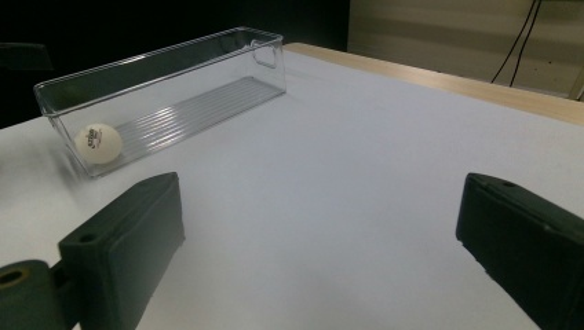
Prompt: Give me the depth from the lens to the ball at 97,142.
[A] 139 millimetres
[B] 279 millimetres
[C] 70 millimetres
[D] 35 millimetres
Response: B

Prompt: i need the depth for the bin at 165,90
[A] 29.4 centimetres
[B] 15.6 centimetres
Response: A

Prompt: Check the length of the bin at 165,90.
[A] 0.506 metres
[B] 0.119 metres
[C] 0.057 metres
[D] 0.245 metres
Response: D

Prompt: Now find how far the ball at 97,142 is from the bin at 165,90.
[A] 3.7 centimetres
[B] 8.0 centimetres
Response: B

